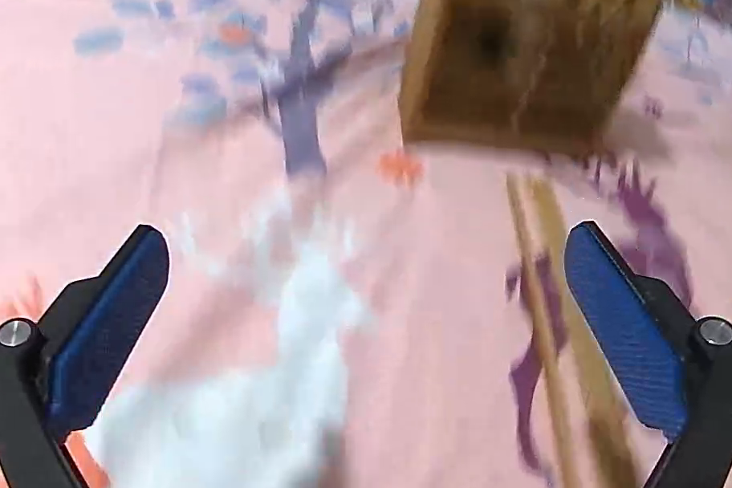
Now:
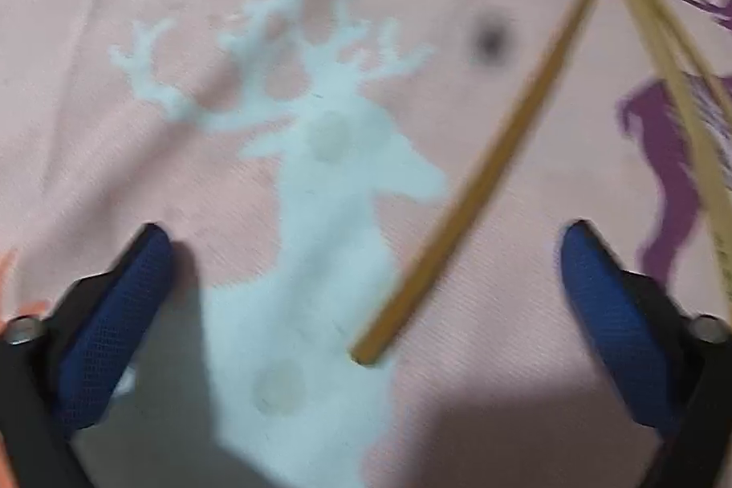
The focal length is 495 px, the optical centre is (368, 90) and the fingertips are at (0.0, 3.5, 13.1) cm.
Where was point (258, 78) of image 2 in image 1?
[266, 254]
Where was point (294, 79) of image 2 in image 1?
[288, 256]
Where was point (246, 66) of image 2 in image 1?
[257, 246]
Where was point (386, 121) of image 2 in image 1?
[345, 284]
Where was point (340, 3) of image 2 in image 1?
[317, 209]
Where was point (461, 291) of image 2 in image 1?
[389, 388]
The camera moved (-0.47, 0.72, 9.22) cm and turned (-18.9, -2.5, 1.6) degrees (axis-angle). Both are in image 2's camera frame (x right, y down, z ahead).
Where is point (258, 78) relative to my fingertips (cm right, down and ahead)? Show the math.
Same point in image 1: (266, 254)
Lens distortion: too large to triangulate
Estimated depth ~ 14.6 cm
Right of the camera = (x - centre x) * depth / focal length = (258 - 368) * 14.6 / 495 = -3.2 cm
Down from the camera = (y - centre y) * depth / focal length = (78 - 90) * 14.6 / 495 = -0.4 cm
Offset = (right, down, depth) - fingertips = (-3.2, -0.4, 14.6) - (0.0, 3.5, 13.1) = (-3.2, -3.9, 1.5) cm
Between the fingers? no
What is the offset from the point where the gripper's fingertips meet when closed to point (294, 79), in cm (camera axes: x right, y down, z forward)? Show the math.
Same point in image 1: (288, 256)
Lens distortion: too large to triangulate
Estimated depth ~ 14.8 cm
Right of the camera = (x - centre x) * depth / focal length = (294 - 368) * 14.8 / 495 = -2.2 cm
Down from the camera = (y - centre y) * depth / focal length = (79 - 90) * 14.8 / 495 = -0.3 cm
Offset = (right, down, depth) - fingertips = (-2.2, -0.3, 14.8) - (0.0, 3.5, 13.1) = (-2.2, -3.8, 1.7) cm
Between the fingers? no
